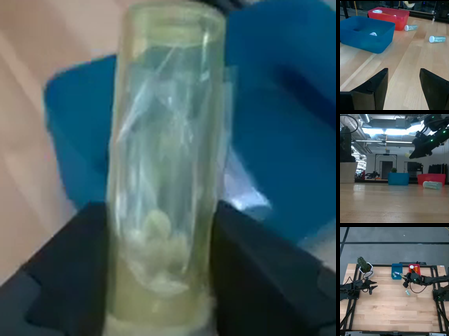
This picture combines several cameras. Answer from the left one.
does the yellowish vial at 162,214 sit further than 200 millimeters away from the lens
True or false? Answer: false
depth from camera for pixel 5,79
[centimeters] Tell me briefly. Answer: In camera coordinates, pixel 5,79 has a depth of 32.8 centimeters.
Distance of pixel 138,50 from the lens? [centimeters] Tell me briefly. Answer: In this image, the depth of pixel 138,50 is roughly 11.2 centimeters.
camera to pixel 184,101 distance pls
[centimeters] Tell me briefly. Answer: Relative to the camera, pixel 184,101 sits at a depth of 10.8 centimeters.
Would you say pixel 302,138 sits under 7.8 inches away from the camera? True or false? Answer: false
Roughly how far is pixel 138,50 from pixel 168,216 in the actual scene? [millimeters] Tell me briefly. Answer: Pixel 138,50 and pixel 168,216 are 38 millimeters apart.
